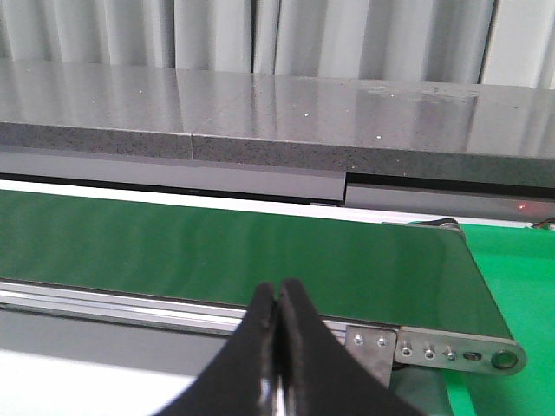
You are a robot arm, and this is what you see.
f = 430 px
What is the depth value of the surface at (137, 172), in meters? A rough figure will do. Depth: 0.65 meters.
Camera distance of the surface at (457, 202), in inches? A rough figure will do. It's about 24 inches away.
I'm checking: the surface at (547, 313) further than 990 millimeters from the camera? No
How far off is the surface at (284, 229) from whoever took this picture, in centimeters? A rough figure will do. It's roughly 41 centimeters from the lens.
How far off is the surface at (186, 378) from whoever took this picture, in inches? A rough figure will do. Looks like 13 inches.
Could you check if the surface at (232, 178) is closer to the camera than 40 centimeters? No
